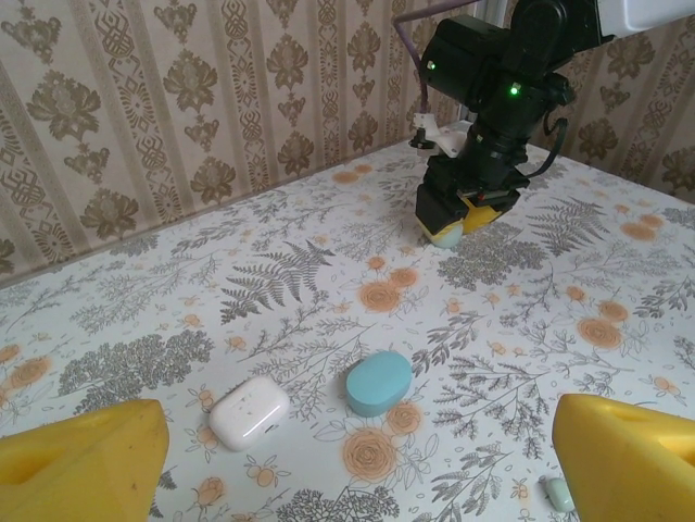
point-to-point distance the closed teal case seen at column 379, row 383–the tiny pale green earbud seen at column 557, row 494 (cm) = 14.5
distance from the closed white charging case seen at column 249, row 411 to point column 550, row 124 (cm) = 74.1
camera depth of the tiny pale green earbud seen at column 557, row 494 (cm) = 29.0
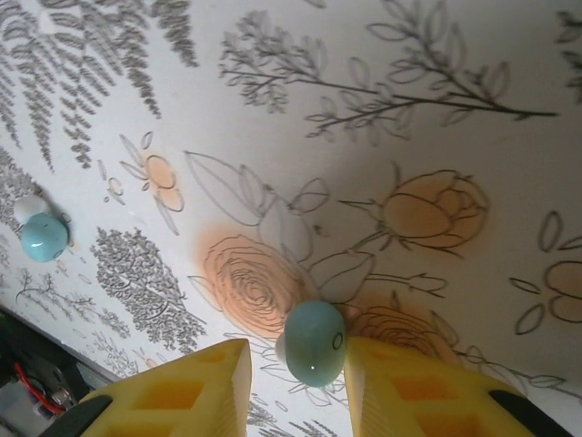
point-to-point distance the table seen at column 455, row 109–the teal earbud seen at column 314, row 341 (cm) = 5.9
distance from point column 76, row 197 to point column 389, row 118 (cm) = 11.8
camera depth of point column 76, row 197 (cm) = 13.0
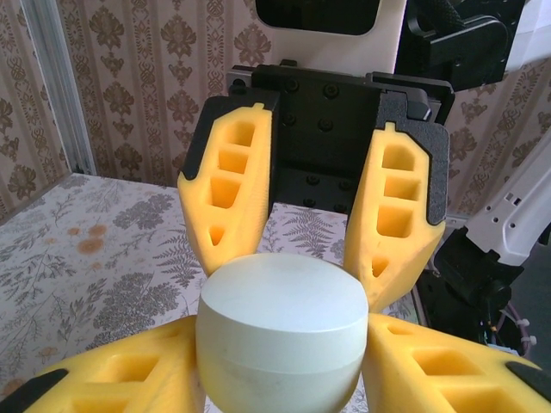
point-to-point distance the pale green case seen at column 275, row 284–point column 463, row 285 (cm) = 40.7
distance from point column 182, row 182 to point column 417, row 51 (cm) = 16.4
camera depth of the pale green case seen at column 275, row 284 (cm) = 7.6
